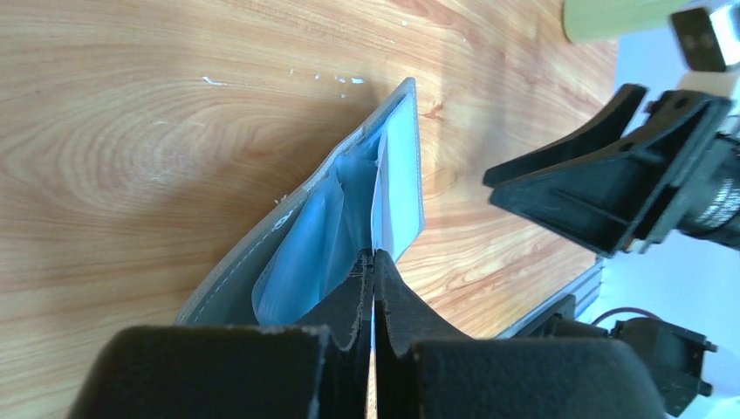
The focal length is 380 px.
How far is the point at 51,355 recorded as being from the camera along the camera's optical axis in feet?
0.39

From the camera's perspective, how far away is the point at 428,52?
240 mm

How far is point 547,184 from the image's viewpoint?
231 mm

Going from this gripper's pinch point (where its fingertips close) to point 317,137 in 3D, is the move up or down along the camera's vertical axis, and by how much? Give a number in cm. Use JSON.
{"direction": "up", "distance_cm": 5.4}

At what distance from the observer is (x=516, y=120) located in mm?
348

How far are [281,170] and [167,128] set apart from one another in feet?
0.16

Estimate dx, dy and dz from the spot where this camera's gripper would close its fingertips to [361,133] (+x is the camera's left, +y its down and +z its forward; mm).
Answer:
(5, -52, 15)

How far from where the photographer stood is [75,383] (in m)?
0.12

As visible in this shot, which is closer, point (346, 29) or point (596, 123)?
point (346, 29)

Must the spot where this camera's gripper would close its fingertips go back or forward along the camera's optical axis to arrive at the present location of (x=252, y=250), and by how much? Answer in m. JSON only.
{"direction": "back", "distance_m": 0.020}

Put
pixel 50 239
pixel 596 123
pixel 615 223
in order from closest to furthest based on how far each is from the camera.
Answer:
pixel 50 239 → pixel 615 223 → pixel 596 123

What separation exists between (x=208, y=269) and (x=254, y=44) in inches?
3.71

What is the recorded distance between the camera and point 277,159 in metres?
0.17

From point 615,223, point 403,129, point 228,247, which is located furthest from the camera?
point 615,223

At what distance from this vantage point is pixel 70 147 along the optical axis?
11.5 centimetres

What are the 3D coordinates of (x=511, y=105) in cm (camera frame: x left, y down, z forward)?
(-12.1, -9.7, 33.8)

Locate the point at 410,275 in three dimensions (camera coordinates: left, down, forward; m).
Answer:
(-0.023, 0.042, 0.254)

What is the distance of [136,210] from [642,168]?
252 millimetres

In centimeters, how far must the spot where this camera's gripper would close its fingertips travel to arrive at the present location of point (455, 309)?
17.9

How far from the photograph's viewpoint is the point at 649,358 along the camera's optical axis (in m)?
0.37

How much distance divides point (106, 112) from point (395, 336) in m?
0.12

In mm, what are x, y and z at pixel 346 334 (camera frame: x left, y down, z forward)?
(6, 23, 72)

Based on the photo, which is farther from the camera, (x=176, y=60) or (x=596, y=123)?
(x=596, y=123)

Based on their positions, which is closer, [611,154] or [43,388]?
[43,388]

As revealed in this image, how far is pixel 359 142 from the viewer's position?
0.525ft

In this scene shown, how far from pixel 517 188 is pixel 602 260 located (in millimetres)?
569

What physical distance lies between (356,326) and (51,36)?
0.402ft
